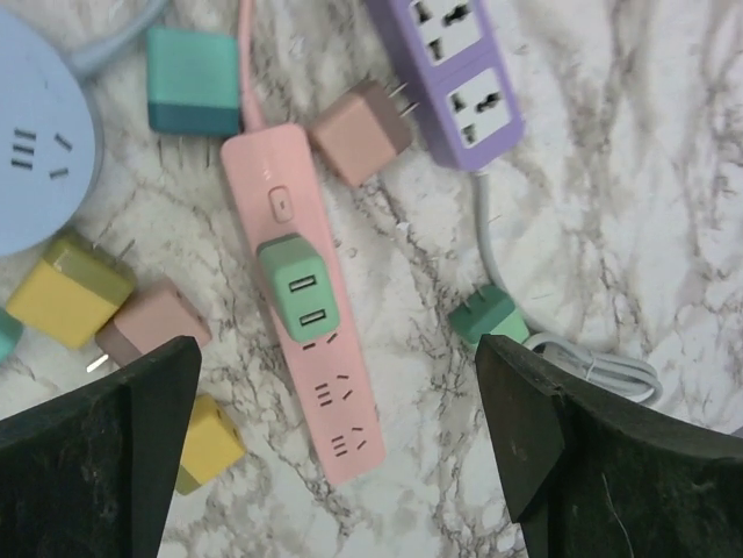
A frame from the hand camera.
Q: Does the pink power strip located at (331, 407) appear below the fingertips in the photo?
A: yes
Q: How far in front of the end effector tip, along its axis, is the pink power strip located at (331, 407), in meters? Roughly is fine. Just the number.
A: 0.06
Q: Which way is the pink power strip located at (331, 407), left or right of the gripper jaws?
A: left
